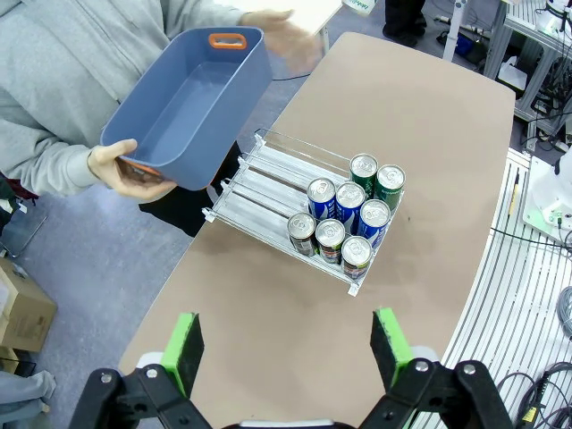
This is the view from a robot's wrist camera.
How far does the surface at x=131, y=242 lie from the point of view of this shot?
Options: 69 in | 47 in

69 in

Can you estimate how far the surface at x=212, y=71 is from the dispenser seen at x=278, y=174?
Options: 11 in | 6 in

11 in

If I'm looking through this camera, how far away is the surface at x=212, y=71?
Options: 36 in | 57 in | 23 in

23 in

Distance between the surface at x=250, y=195 and the surface at x=32, y=185 please
Options: 19 in | 10 in

19 in

Please give distance of the surface at x=107, y=87 from the surface at x=441, y=279.
Options: 63 in | 134 in | 30 in

30 in

distance from the surface at x=131, y=242 to the surface at x=451, y=293?
Options: 68 in | 140 in

68 in

Is the surface at x=107, y=87 nearer the camera than the dispenser seen at x=278, y=174 is?
Options: Yes | No

Yes

From the camera, how far is the surface at x=250, y=195?
Options: 13 in | 29 in | 6 in

29 in

